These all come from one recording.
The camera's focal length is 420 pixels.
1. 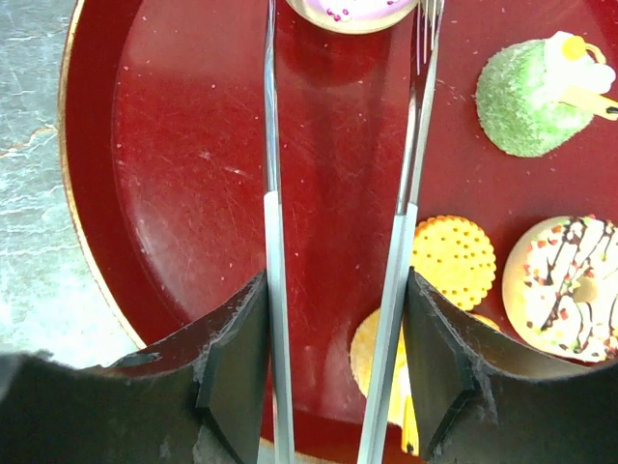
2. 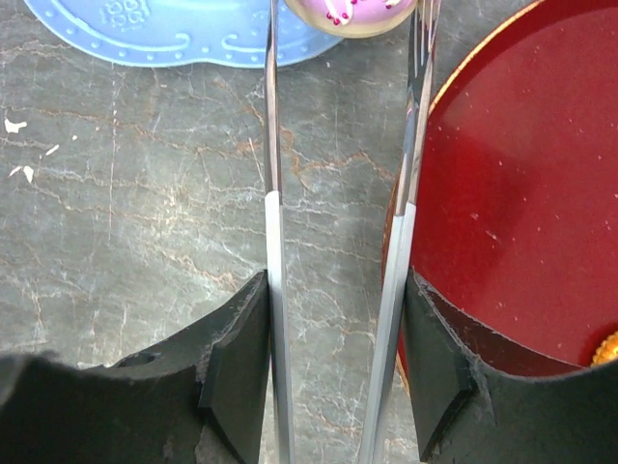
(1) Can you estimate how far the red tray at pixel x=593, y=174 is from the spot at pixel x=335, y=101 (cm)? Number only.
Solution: 14.7
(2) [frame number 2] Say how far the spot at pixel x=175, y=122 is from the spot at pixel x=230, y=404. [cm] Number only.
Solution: 17.7
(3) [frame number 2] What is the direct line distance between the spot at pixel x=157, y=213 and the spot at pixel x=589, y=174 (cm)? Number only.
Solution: 23.5
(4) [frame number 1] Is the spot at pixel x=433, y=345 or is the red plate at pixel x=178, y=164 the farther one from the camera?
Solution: red plate at pixel x=178, y=164
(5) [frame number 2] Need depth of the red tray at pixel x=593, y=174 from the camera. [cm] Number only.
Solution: 21.6
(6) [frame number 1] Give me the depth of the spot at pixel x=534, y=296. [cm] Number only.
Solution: 18.3
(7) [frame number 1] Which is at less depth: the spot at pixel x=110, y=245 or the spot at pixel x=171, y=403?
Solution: spot at pixel x=171, y=403
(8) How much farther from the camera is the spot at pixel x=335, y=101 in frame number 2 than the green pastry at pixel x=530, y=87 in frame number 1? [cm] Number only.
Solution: 4.4
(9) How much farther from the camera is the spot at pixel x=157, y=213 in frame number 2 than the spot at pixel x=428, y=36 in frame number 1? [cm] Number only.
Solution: 6.5
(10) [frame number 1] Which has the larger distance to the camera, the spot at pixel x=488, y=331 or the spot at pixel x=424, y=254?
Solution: spot at pixel x=424, y=254
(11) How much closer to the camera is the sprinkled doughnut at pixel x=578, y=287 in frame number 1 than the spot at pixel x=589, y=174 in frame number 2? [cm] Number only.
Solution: 3.4
